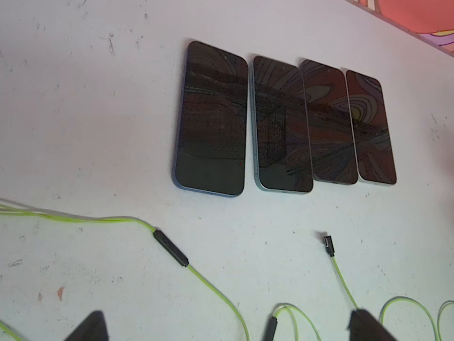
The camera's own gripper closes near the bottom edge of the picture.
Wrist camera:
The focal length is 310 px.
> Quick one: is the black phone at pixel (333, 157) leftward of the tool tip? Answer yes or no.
No
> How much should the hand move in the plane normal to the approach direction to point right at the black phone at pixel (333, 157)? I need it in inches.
right by 5.0, then down by 3.4
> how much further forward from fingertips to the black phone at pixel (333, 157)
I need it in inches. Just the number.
10.6
